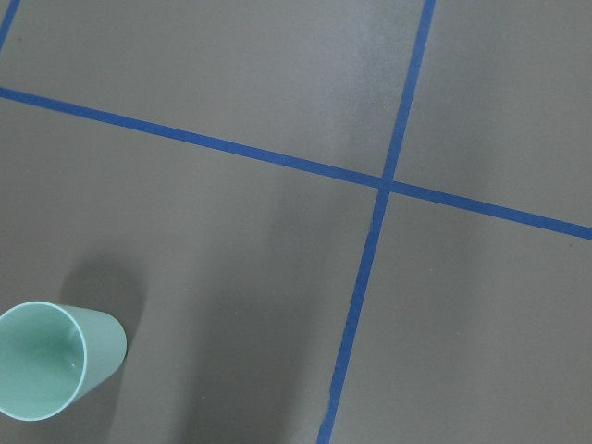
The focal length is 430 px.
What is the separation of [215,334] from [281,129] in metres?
0.19

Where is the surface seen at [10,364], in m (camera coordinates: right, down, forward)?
(-0.209, 0.106, 0.311)

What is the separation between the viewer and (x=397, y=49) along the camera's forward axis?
1.297 feet

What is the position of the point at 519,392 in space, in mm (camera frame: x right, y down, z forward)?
(179, 138, 341)

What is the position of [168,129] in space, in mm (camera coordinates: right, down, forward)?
(-118, -84, 397)

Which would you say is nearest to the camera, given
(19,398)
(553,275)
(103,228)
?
(19,398)

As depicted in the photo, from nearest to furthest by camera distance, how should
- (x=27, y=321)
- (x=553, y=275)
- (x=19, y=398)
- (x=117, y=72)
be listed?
(x=19, y=398) → (x=27, y=321) → (x=553, y=275) → (x=117, y=72)

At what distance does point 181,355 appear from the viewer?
362 millimetres

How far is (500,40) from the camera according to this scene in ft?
1.28

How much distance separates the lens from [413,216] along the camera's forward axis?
14.57 inches

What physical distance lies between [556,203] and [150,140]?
1.195 ft

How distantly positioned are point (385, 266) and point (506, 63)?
0.22 metres

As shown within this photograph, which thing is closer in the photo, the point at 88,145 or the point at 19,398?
the point at 19,398

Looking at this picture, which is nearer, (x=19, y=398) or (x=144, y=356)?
(x=19, y=398)

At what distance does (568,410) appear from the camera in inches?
13.27

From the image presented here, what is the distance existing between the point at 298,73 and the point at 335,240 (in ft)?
0.53

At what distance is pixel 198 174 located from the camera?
0.39 meters

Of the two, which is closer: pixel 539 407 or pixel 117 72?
pixel 539 407

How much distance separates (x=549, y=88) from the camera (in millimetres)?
380

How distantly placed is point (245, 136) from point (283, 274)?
5.14 inches

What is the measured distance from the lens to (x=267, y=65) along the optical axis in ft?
1.31

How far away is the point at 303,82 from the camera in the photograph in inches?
15.59

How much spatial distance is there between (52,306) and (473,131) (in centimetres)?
36.4
